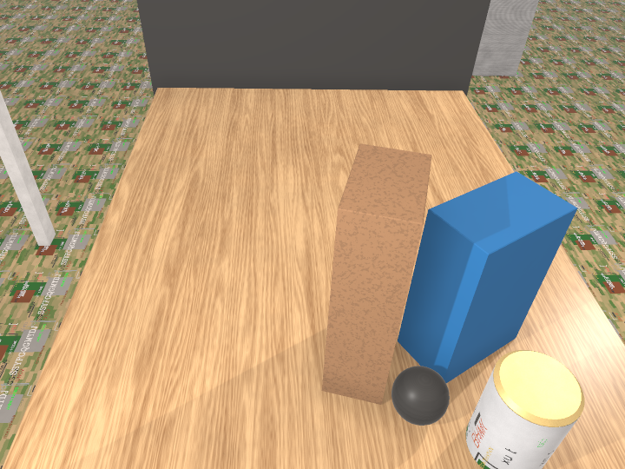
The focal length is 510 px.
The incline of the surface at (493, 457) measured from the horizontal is 90 deg.
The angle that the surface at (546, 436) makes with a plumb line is 0 deg.
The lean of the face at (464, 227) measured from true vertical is 90 deg.
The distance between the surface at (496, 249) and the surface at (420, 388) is 15.5 centimetres.
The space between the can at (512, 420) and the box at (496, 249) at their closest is 4.4 centimetres.
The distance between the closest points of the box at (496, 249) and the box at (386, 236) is 0.7 centimetres.
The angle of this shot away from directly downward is 49 deg.
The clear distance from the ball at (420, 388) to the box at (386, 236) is 0.7 centimetres.
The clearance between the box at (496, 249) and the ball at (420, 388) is 1.4 centimetres.
